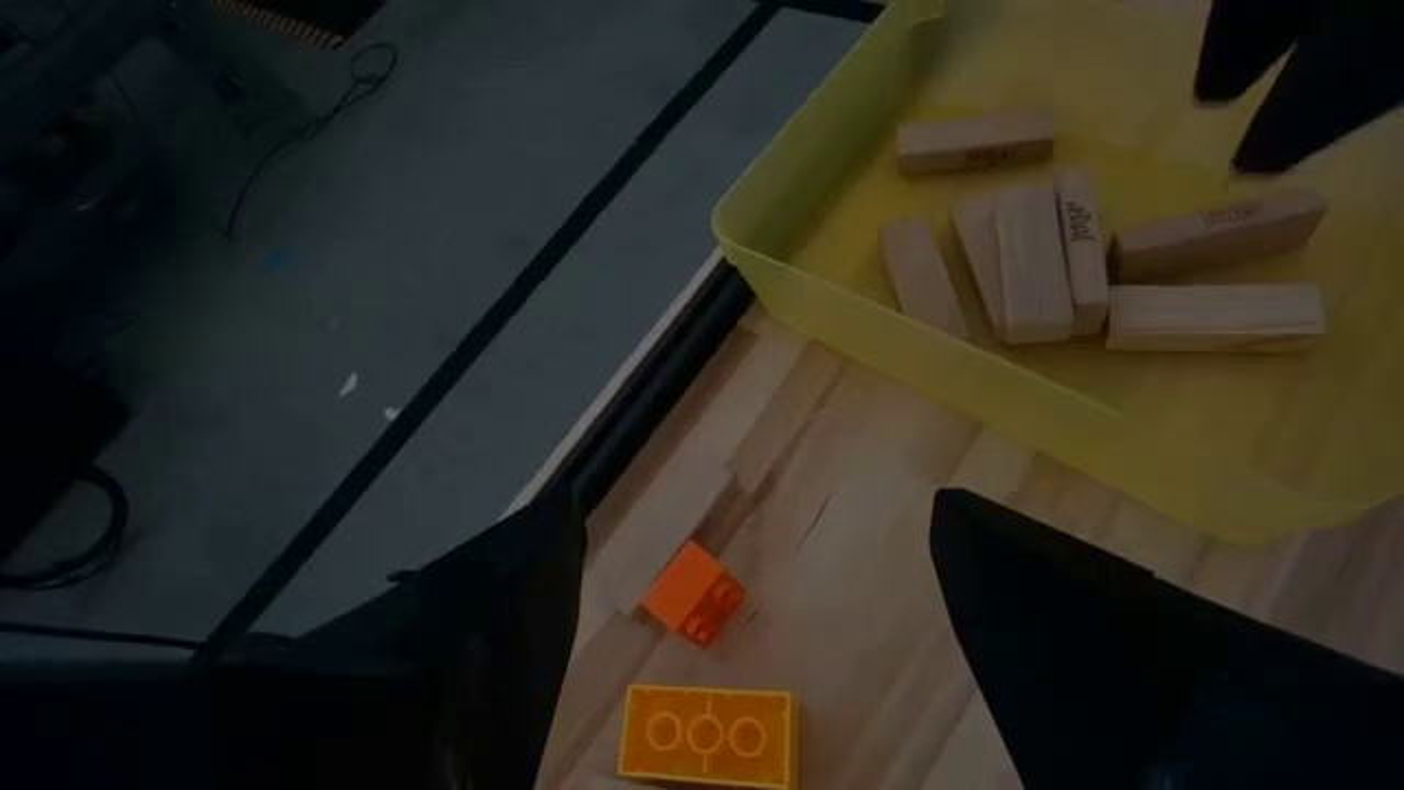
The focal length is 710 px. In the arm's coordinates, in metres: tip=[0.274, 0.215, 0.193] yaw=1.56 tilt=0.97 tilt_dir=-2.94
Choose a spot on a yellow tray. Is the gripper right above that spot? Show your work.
Yellow tray: pixel (1244, 439)
Where the gripper would land: (888, 727)
Offset right in the picture ~ 0.150 m
Offset up in the picture ~ 0.094 m
Picture right, in the arm's axes = (cos(yaw), sin(yaw)) = (cos(1.56), sin(1.56)) = (0.011, 1.000)
Picture up, in the arm's axes = (-sin(yaw), cos(yaw)) = (-1.000, 0.011)
Move = offset right * picture right + offset up * picture up = 0.150 * (0.011, 1.000) + 0.094 * (-1.000, 0.011) = (-0.092, 0.151) m
Goal = tip + move = (0.274, 0.215) + (-0.092, 0.151) = (0.182, 0.366) m
Distance to move = sqrt((-0.092)**2 + 0.151**2) = 0.177 m
Lined up (within 0.02 m)? 0.177 >= 0.02, so no
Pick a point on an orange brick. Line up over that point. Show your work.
Orange brick: pixel (694, 600)
Where the gripper would land: (888, 727)
Offset right in the picture ~ -0.064 m
Offset up in the picture ~ 0.044 m
Picture right, in the arm's axes = (cos(yaw), sin(yaw)) = (cos(1.56), sin(1.56)) = (0.011, 1.000)
Picture up, in the arm's axes = (-sin(yaw), cos(yaw)) = (-1.000, 0.011)
Move = offset right * picture right + offset up * picture up = -0.064 * (0.011, 1.000) + 0.044 * (-1.000, 0.011) = (-0.045, -0.064) m
Goal = tip + move = (0.274, 0.215) + (-0.045, -0.064) = (0.229, 0.151) m
Distance to move = sqrt((-0.045)**2 + (-0.064)**2) = 0.078 m
Lined up already (within 0.02 m)? 0.078 >= 0.02, so no
